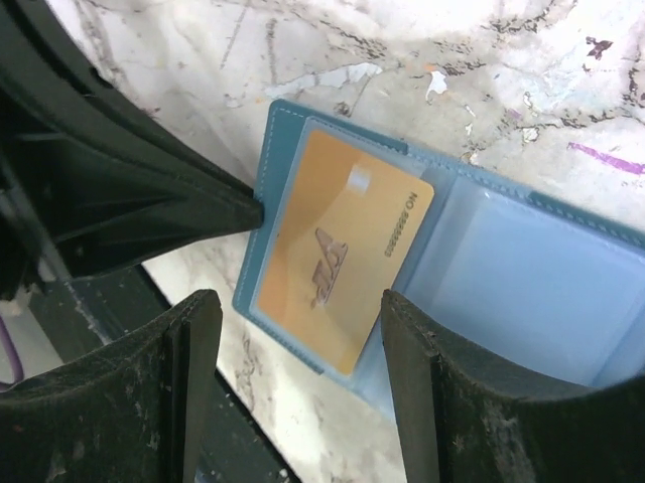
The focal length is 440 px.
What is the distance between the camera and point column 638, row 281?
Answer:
approximately 5 inches
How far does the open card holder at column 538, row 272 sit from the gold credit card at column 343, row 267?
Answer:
approximately 3 inches
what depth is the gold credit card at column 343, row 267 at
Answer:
approximately 7 inches
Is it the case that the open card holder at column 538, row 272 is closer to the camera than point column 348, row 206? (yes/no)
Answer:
yes
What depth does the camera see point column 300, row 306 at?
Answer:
approximately 7 inches
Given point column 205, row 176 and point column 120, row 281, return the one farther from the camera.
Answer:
point column 120, row 281
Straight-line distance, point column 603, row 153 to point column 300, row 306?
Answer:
approximately 5 inches
